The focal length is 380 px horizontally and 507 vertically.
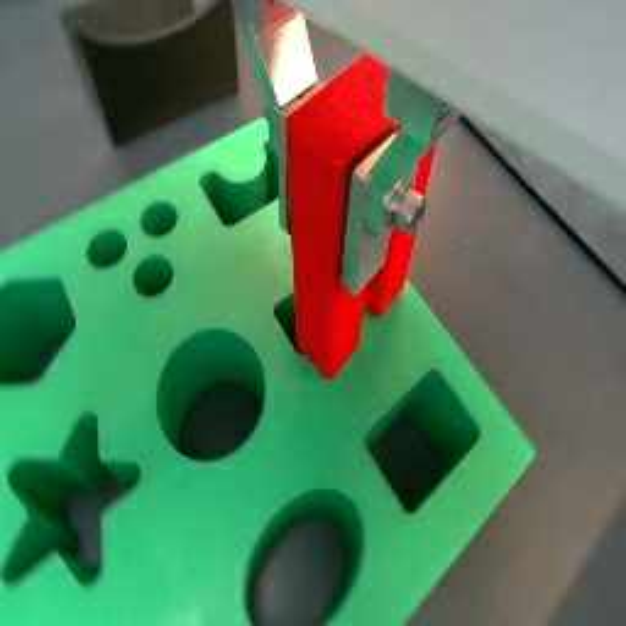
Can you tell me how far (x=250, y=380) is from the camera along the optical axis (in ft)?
0.743

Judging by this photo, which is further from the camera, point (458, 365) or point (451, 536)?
point (458, 365)

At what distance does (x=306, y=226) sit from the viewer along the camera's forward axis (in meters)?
0.140

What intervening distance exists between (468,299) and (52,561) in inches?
10.66

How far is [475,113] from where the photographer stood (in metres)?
0.071

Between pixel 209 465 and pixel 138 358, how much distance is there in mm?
57

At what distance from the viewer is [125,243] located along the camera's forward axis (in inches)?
8.79

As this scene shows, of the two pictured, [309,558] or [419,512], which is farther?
[309,558]

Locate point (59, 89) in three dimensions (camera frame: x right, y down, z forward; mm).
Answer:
(-225, -156, 347)

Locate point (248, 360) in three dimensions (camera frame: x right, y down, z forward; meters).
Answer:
(-0.032, 0.019, 0.213)

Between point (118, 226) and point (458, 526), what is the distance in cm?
21.7

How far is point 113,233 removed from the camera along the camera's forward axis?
0.225 m

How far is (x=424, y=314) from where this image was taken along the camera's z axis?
0.215 m

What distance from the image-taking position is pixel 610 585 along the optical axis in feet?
0.694

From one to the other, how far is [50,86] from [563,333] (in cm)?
45.9

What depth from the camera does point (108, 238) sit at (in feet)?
0.740

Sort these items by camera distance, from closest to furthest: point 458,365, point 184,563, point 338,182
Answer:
point 338,182 < point 184,563 < point 458,365

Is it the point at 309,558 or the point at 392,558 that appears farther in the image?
the point at 309,558

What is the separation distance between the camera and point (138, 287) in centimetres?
21.5

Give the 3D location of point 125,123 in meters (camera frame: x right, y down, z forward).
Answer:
(-0.148, -0.119, 0.314)

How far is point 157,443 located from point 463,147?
0.319 metres

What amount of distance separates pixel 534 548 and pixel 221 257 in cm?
21.8

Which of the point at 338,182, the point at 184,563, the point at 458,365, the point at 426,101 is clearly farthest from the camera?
the point at 458,365
